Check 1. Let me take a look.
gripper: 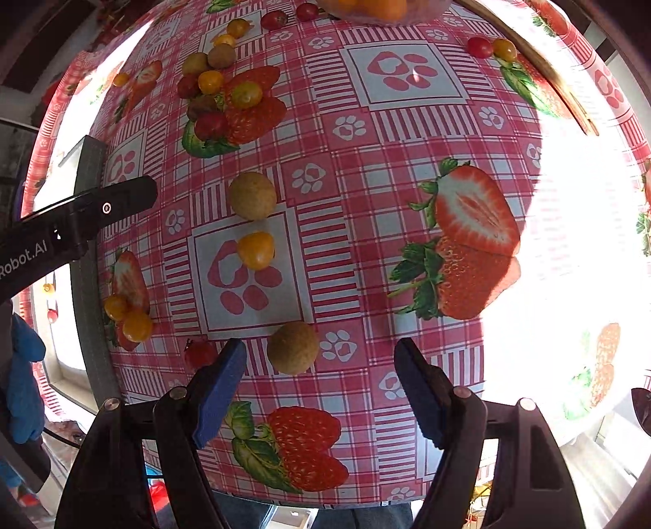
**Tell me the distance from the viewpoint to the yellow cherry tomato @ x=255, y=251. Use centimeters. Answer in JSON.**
{"estimate_cm": 12.5}

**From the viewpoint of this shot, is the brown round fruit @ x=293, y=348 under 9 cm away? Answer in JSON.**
{"estimate": false}

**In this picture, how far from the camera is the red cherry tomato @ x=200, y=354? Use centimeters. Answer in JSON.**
{"estimate_cm": 13.4}

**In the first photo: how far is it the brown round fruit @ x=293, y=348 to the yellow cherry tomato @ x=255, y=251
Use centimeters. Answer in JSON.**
{"estimate_cm": 5.2}

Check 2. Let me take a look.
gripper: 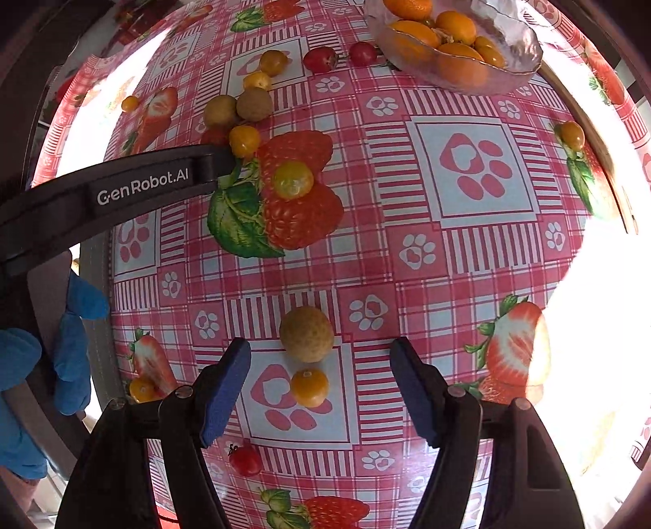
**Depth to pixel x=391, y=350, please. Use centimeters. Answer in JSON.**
{"estimate_cm": 11.9}

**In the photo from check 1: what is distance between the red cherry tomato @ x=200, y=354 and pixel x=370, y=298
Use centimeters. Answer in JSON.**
{"estimate_cm": 10.4}

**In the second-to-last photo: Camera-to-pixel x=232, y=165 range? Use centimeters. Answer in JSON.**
{"estimate_cm": 14.3}

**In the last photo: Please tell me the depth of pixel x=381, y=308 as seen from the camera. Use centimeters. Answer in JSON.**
{"estimate_cm": 12.4}

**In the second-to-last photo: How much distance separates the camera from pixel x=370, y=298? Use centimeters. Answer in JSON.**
{"estimate_cm": 12.9}

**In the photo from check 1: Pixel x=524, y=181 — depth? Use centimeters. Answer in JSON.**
{"estimate_cm": 10.8}

